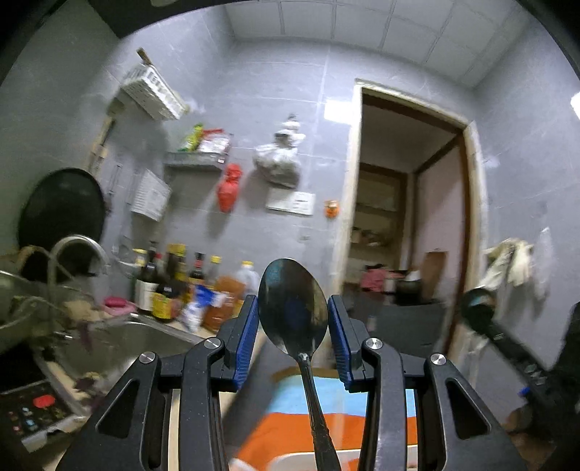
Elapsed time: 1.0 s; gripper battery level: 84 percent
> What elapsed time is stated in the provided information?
1.0 s
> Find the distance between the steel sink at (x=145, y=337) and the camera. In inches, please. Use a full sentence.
In camera coordinates, the steel sink at (x=145, y=337) has a depth of 21.9 inches.
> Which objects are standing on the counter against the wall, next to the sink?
Several bottles
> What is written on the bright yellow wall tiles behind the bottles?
The wall tiles are grey rather than bright yellow, and no writing is visible on them.
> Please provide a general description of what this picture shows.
The picture shows a kitchen seen from a gripper holding a dark spoon-like utensil, with a metal sink on the left, bottles along a tiled wall and an open doorway on the right.
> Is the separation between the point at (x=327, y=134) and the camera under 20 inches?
no
